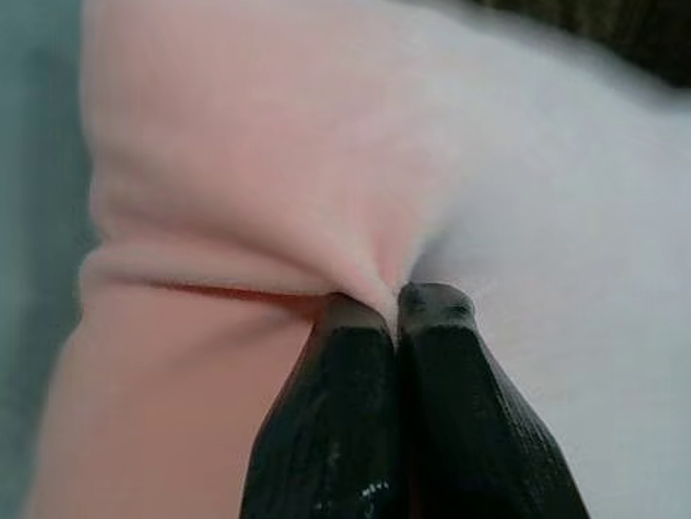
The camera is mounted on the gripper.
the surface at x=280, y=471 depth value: 6.1 centimetres
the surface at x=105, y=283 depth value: 12.3 centimetres
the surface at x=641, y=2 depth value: 41.5 centimetres
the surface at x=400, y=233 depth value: 10.2 centimetres
